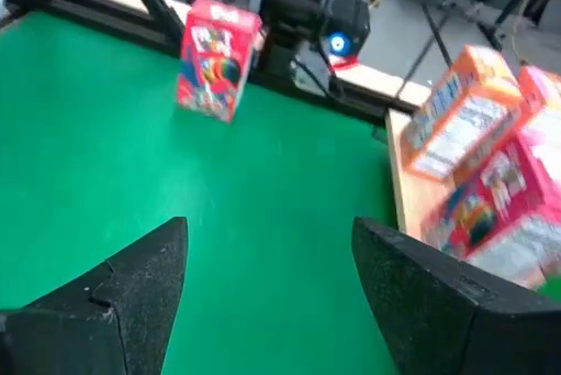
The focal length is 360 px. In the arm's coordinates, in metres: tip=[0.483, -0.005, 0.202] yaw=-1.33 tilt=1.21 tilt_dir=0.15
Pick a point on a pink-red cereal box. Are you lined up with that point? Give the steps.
Pink-red cereal box: at (516, 219)
Spot straight below the gripper: below the image
Error right in the image ~ 0.180 m
Error up in the image ~ 0.082 m
Image right, in the arm's axes = (cos(yaw), sin(yaw)) = (cos(-1.33), sin(-1.33)) = (0.238, -0.971)
Image up, in the arm's axes = (-sin(yaw), cos(yaw)) = (0.971, 0.238)
Move = error right * image right + error up * image up = 0.180 * (0.238, -0.971) + 0.082 * (0.971, 0.238) = (0.122, -0.155) m
Target = tip + move = (0.483, -0.005) + (0.122, -0.155) = (0.605, -0.160) m
Distance to move = sqrt(0.122**2 + (-0.155)**2) = 0.197 m
Lined up (within 0.02 m)? 0.197 >= 0.02, so no
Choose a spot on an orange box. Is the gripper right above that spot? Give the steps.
Orange box: at (550, 116)
Spot straight below the gripper: below the image
Error right in the image ~ 0.269 m
Error up in the image ~ 0.199 m
Image right, in the arm's axes = (cos(yaw), sin(yaw)) = (cos(-1.33), sin(-1.33)) = (0.238, -0.971)
Image up, in the arm's axes = (-sin(yaw), cos(yaw)) = (0.971, 0.238)
Move = error right * image right + error up * image up = 0.269 * (0.238, -0.971) + 0.199 * (0.971, 0.238) = (0.257, -0.214) m
Target = tip + move = (0.483, -0.005) + (0.257, -0.214) = (0.740, -0.219) m
Distance to move = sqrt(0.257**2 + (-0.214)**2) = 0.334 m
Lined up (within 0.02 m)? 0.334 >= 0.02, so no
